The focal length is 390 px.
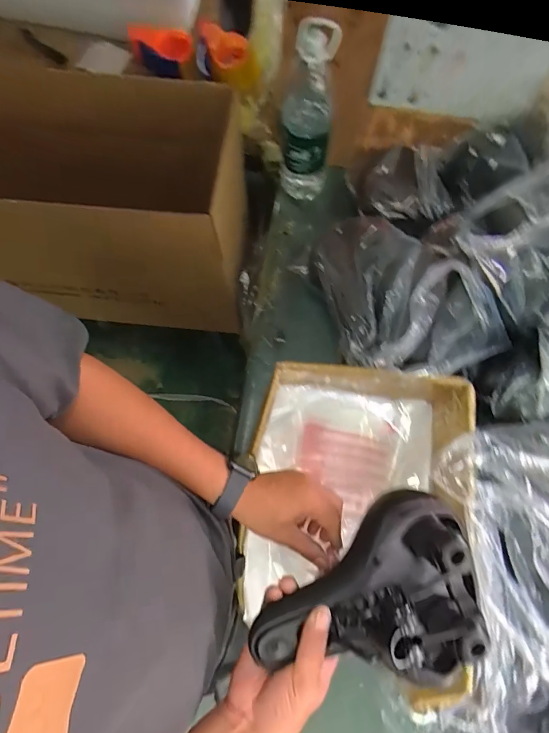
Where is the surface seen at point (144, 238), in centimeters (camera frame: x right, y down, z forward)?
(-25.7, -25.3, 76.9)

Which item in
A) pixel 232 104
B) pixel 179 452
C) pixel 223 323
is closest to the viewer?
pixel 179 452

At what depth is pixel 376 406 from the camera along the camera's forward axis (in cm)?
69.8

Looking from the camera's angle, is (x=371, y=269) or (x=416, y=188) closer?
(x=371, y=269)

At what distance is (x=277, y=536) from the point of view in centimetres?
45.7

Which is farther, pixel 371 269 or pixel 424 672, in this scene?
pixel 371 269

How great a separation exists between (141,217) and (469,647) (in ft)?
2.481

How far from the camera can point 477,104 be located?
0.757m

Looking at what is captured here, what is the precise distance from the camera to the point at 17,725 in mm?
168

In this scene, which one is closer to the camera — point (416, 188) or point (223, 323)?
point (416, 188)

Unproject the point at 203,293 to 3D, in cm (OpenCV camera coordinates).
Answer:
(-17.5, -17.7, 95.3)

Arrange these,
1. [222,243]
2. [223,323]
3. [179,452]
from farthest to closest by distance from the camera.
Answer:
[223,323], [222,243], [179,452]

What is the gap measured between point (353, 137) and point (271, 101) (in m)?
0.178

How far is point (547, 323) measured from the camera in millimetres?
594

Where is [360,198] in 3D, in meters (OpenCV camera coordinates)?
(0.178, -0.347, 0.805)

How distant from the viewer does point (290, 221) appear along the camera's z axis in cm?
86.8

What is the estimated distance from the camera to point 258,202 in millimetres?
1094

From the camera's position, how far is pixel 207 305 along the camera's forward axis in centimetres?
100.7

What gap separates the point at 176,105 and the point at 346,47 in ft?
1.063

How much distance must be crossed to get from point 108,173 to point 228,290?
20.28 inches

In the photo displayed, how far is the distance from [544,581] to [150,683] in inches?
18.18

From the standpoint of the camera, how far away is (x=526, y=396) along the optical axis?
0.646m

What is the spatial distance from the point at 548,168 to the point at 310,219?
50.5 cm
